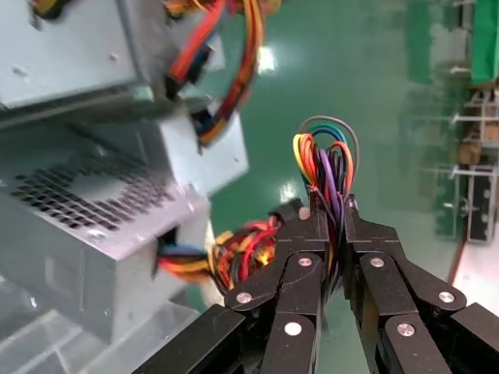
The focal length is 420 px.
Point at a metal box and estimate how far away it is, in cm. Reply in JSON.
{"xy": [60, 209], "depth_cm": 25.7}
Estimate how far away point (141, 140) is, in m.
0.29
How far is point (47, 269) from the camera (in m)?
0.27
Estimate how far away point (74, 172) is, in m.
0.29
